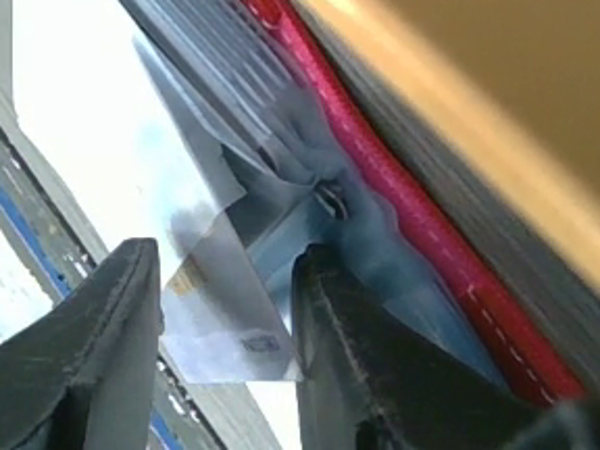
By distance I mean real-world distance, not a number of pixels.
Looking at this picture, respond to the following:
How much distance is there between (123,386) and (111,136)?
0.055 metres

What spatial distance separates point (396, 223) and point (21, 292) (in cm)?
39.7

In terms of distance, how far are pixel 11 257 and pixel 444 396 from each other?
39.0 cm

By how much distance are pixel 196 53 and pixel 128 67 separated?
1.2 cm

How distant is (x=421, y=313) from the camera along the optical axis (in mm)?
125

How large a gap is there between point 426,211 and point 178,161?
3.6 centimetres

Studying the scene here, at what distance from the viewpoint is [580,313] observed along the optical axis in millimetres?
106

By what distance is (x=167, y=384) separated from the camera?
31.9cm

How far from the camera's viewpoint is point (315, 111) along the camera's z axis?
0.401ft

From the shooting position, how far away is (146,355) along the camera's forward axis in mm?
126

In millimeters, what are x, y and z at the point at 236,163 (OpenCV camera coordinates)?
(-9, -9, 126)

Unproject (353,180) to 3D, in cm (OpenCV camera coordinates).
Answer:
(0.7, -0.6, 12.3)

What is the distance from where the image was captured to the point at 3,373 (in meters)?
0.088

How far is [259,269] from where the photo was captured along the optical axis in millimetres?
130

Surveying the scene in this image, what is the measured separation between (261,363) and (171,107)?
0.047 metres

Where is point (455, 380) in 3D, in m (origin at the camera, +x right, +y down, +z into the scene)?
(0.015, 0.015, 0.089)

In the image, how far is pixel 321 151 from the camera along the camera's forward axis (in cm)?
12.4

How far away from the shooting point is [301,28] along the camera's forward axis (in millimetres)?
117
